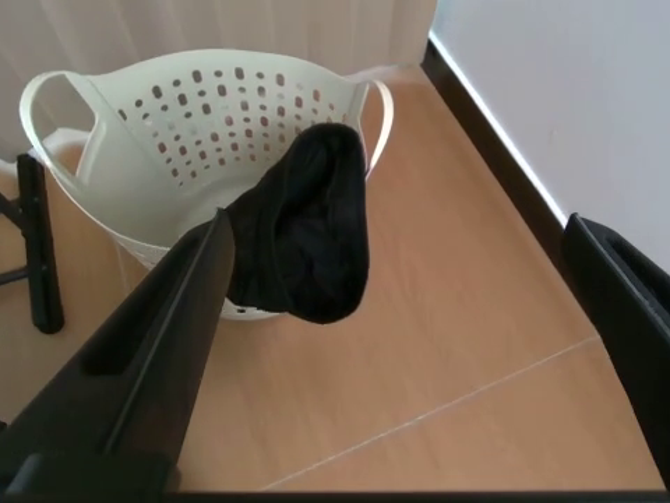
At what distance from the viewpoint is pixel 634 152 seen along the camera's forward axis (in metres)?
0.694

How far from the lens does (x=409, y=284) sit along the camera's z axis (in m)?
0.908

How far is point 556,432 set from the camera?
30.35 inches

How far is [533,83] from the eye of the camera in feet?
2.791

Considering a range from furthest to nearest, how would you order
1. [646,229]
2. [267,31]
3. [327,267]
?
[267,31] → [646,229] → [327,267]

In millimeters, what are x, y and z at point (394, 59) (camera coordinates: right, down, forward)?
(157, -497, 1154)

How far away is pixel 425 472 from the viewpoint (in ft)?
2.406

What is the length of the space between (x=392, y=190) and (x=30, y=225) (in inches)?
28.81

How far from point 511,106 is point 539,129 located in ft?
0.296

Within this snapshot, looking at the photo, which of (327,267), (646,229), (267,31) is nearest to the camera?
(327,267)

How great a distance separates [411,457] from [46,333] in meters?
0.673

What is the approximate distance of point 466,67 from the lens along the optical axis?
1.037m

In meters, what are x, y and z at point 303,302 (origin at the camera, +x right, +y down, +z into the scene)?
(-0.034, 0.058, 0.519)

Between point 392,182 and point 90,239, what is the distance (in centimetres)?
64.8

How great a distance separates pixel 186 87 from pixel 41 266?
0.435 metres

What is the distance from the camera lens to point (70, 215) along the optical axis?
3.134 ft

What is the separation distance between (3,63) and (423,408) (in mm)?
994

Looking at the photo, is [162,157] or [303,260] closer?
[303,260]

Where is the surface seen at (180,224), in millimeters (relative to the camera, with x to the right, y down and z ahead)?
(-305, -54, 923)

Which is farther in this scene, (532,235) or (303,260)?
(532,235)

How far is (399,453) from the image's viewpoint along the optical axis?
2.452 ft

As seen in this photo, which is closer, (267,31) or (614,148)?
(614,148)

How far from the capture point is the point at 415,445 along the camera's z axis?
756 mm
